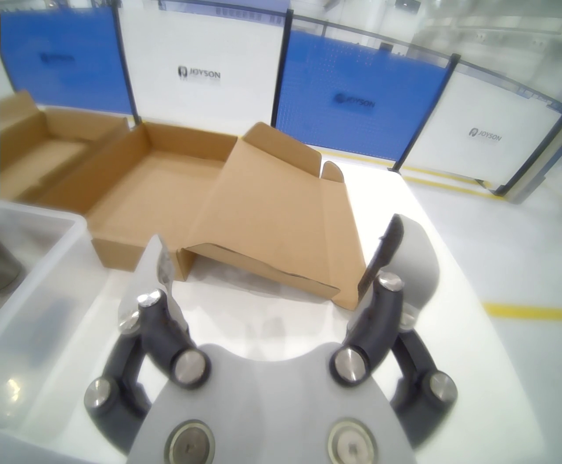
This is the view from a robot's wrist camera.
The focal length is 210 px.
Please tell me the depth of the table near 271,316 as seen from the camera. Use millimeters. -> Somewhere near 270 mm.
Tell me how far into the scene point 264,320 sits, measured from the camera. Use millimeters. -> Maybe 266 mm.
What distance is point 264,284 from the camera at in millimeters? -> It's 299 mm away.
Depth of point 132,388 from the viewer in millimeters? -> 69 mm.
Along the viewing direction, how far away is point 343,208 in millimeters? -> About 442 mm.
